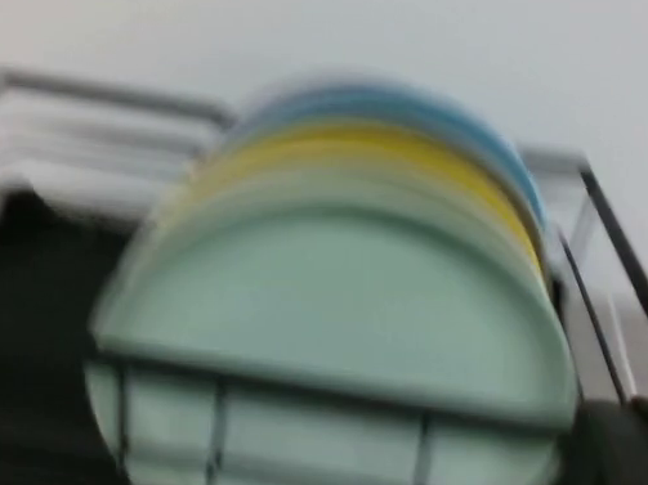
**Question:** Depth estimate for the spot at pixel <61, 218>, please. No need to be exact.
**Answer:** 22 inches

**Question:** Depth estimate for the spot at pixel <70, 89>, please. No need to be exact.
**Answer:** 23 inches

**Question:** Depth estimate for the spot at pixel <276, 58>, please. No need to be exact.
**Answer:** 22 inches

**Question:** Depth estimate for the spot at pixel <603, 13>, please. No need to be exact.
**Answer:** 20 inches

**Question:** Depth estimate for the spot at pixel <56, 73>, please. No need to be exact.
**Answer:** 23 inches

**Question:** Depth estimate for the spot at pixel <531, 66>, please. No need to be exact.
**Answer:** 21 inches

